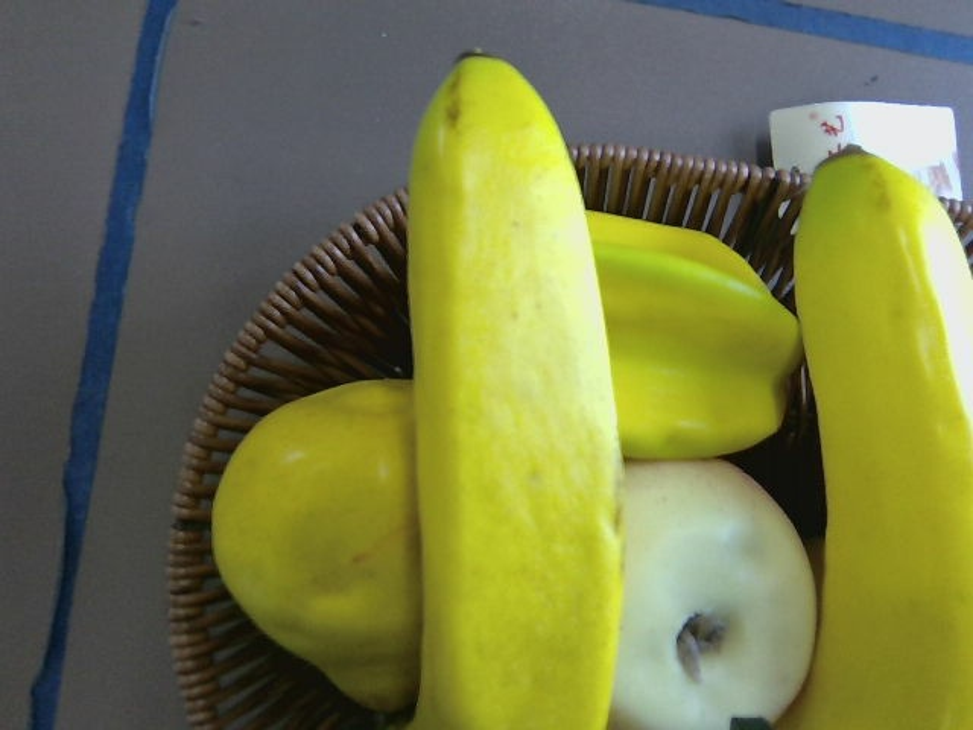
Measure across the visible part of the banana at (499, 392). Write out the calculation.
Physical size ~ 3.7 cm
Opposite edges: (415, 393), (611, 391)
Apparent size = sqrt((611 - 415)**2 + (393 - 391)**2) = 196 px
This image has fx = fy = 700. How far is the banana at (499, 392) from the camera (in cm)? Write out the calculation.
Distance = focal length * physical size / apparent size = 700 * 3.7 / 196 = 13.2 cm
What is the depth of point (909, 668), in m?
0.141
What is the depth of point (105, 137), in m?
0.228
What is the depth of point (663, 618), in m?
0.155
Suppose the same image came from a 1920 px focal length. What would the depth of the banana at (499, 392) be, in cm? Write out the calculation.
Distance = focal length * physical size / apparent size = 1920 * 3.7 / 196 = 36.2 cm
